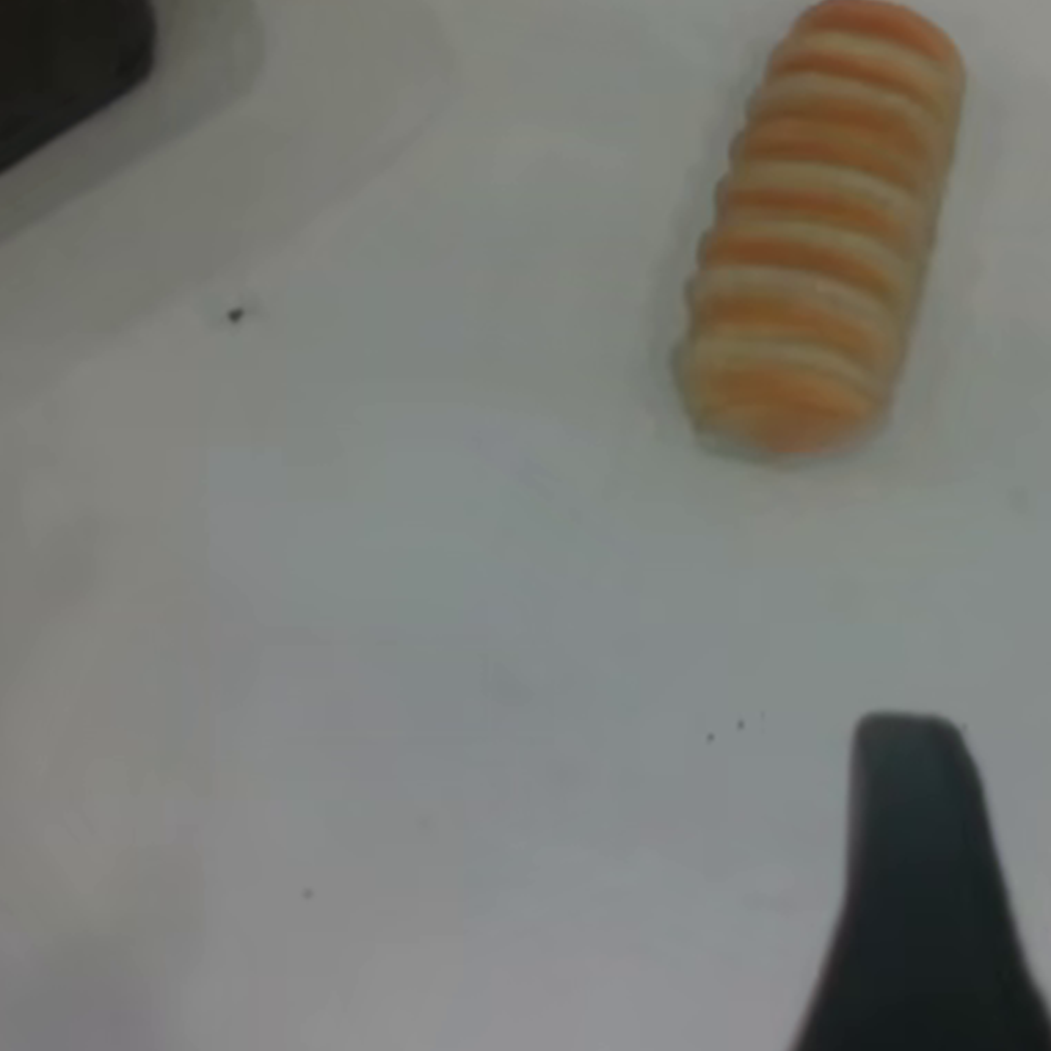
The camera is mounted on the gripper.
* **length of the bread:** 140 mm
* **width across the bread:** 64 mm
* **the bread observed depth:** 465 mm
